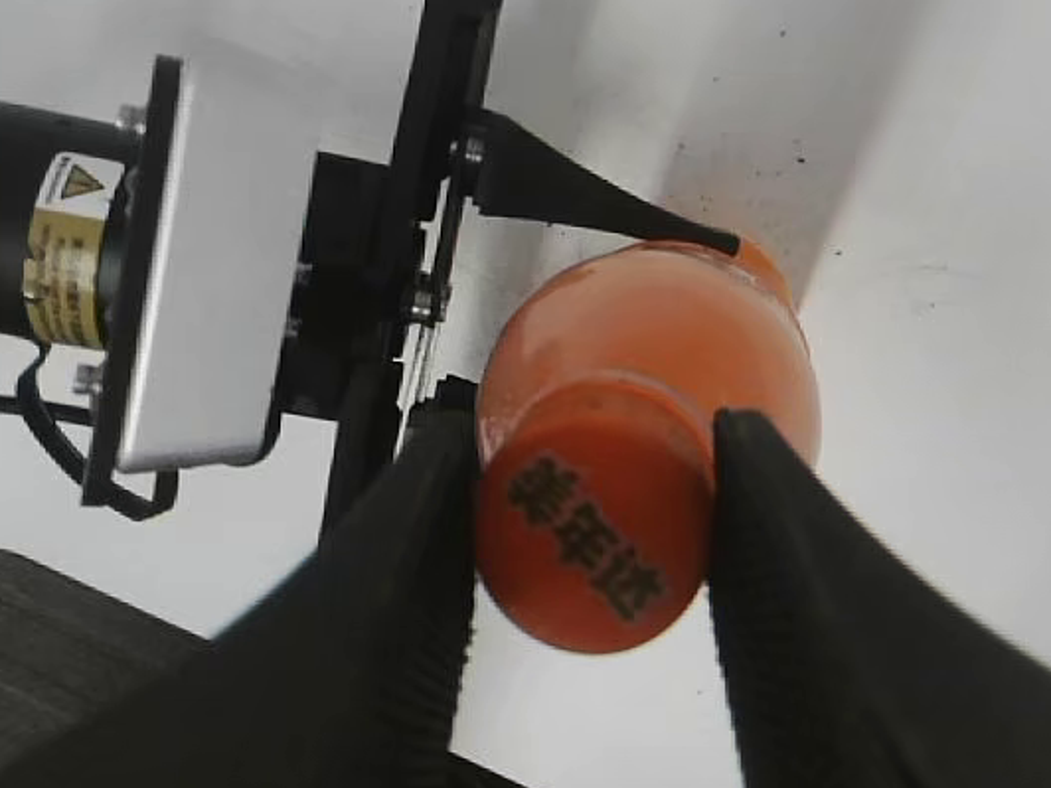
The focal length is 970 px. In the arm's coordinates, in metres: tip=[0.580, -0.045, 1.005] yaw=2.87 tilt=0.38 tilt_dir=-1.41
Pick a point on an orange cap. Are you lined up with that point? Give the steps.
Orange cap: at (593, 530)
Where the gripper would land: (597, 489)
Offset right in the image ≈ 0.001 m
Offset up in the image ≈ -0.002 m
Image right, in the arm's axes = (cos(yaw), sin(yaw)) = (cos(2.87), sin(2.87)) = (-0.963, 0.268)
Image up, in the arm's axes = (-sin(yaw), cos(yaw)) = (-0.268, -0.963)
Move = offset right * image right + offset up * image up = 0.001 * (-0.963, 0.268) + (-0.002) * (-0.268, -0.963) = (0.000, 0.002) m
Goal = tip + move = (0.580, -0.045) + (0.000, 0.002) = (0.580, -0.043) m
Length of the move = sqrt(0.000^2 + 0.002^2) = 0.002 m
Lined up (within 0.02 m)? 0.002 < 0.02, so yes
